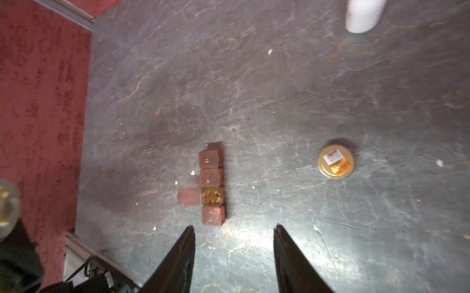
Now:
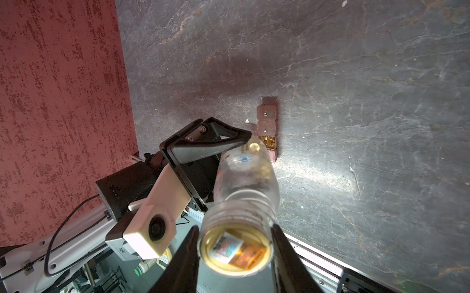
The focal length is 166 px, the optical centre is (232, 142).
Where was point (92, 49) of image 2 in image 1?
[51, 109]
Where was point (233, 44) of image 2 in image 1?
[180, 95]
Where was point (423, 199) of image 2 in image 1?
[422, 270]
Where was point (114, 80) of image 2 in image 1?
[69, 140]
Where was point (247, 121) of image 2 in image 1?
[192, 173]
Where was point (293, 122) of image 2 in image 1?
[240, 170]
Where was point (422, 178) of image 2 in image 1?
[406, 234]
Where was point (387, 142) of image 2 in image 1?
[346, 184]
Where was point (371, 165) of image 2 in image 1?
[337, 219]
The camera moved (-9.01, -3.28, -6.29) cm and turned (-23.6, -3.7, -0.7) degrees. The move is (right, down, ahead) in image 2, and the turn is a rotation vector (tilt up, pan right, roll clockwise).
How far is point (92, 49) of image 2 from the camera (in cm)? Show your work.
In image 1: (51, 109)
Lens distortion: small, but non-square pixels can throw off triangulation
Depth ~ 56.3 cm
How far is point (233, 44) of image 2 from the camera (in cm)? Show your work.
In image 1: (180, 95)
Lens distortion: small, but non-square pixels can throw off triangulation
Depth ~ 35.4 cm
